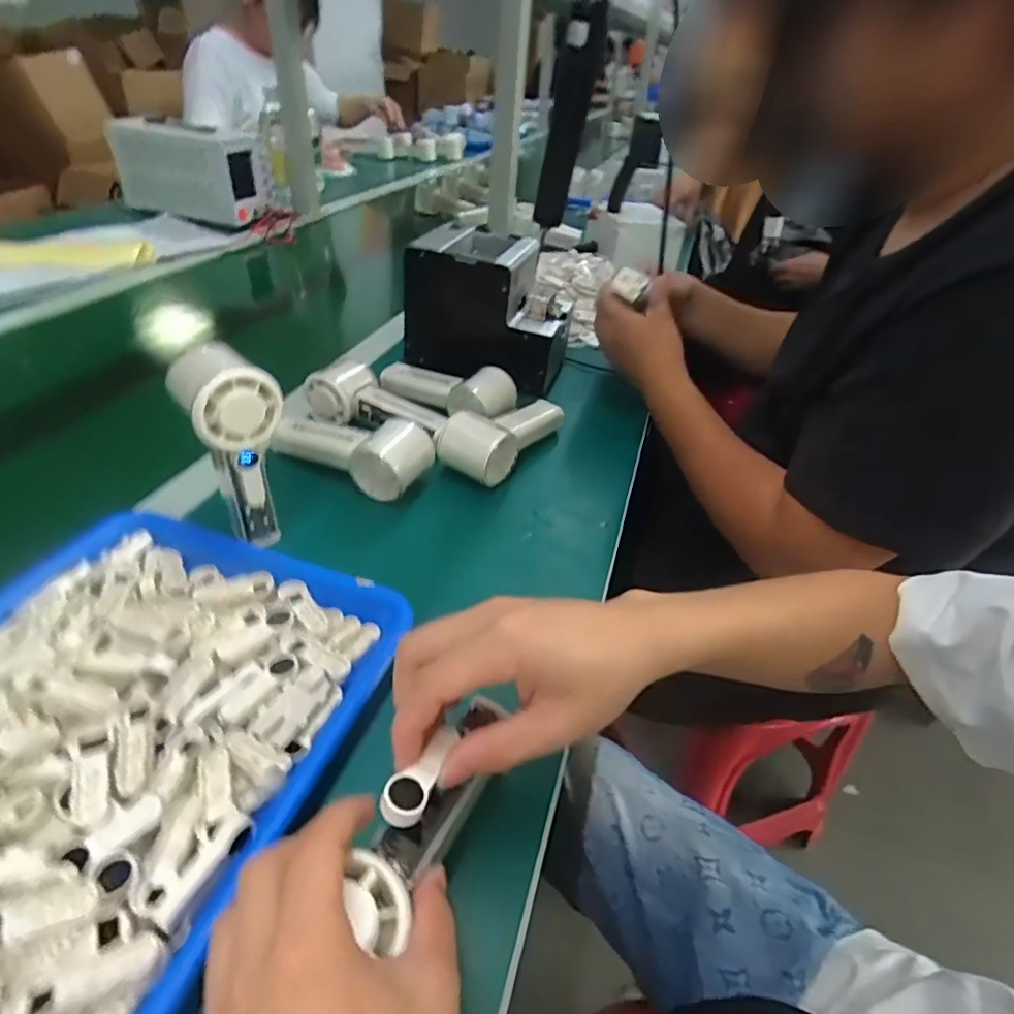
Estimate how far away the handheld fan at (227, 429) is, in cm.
42.8
